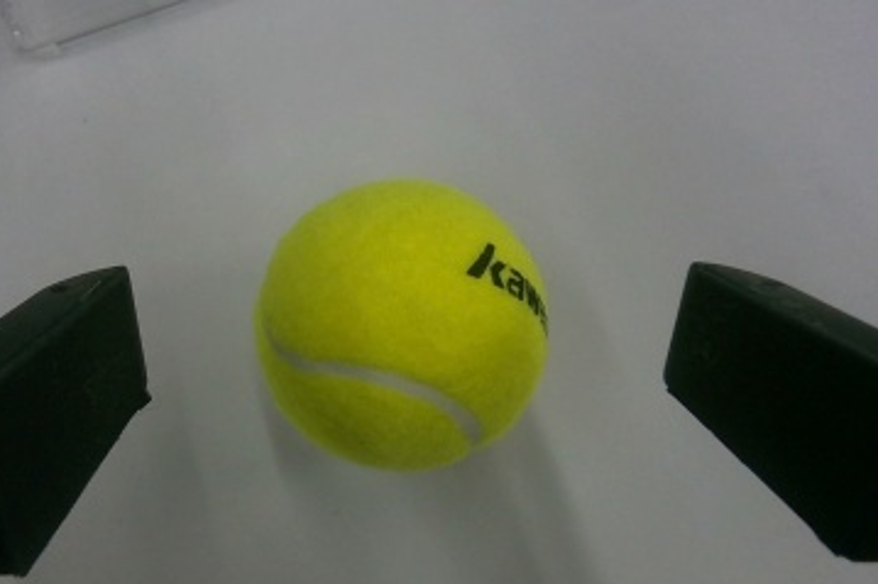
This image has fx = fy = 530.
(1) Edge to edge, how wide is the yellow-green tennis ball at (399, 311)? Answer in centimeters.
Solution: The yellow-green tennis ball at (399, 311): about 5.9 centimeters.
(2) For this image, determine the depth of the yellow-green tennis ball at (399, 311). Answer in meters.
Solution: Estimated at 0.094 meters.
